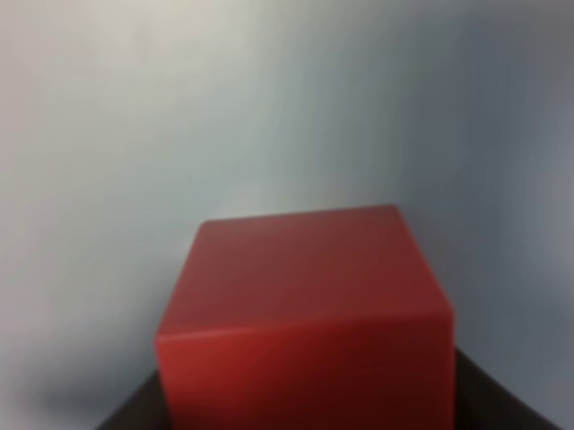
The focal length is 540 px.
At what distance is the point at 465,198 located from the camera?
0.129 m

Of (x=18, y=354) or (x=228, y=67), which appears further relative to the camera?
(x=18, y=354)

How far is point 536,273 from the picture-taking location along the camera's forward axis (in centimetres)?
13.8

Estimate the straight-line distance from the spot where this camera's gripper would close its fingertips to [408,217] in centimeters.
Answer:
4.1

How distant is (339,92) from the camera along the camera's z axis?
0.389 ft

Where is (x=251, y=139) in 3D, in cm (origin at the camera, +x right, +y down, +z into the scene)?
(-0.8, -1.7, 12.1)

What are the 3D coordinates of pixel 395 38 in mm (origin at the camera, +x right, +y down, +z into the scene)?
(23, -38, 116)

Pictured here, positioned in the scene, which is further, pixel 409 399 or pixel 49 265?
pixel 49 265

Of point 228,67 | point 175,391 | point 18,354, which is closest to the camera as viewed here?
point 175,391

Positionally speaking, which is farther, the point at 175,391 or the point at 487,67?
the point at 487,67

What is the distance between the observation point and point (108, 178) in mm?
124

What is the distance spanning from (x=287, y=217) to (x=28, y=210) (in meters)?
0.059

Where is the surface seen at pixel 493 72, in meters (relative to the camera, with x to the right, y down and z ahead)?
(0.044, -0.031, 0.119)

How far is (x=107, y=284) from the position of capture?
13.4cm

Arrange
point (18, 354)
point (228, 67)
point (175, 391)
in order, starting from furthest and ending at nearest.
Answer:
1. point (18, 354)
2. point (228, 67)
3. point (175, 391)

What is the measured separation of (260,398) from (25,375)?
85mm

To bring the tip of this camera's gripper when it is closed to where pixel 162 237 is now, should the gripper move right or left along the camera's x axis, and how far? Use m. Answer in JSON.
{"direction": "left", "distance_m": 0.032}

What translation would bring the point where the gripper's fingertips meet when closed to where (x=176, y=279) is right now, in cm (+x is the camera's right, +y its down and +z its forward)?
(-3.0, -1.4, 1.4)

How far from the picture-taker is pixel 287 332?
8.4cm

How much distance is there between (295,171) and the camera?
0.125 metres

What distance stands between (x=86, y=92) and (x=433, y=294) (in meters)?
0.081

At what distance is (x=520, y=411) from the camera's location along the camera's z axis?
0.322 feet

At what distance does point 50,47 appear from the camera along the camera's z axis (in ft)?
0.370

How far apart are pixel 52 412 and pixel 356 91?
84 millimetres

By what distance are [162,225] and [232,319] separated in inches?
1.90

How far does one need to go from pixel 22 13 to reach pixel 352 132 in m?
0.072

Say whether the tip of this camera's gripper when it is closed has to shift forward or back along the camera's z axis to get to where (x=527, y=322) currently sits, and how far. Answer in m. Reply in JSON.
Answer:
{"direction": "forward", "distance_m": 0.023}
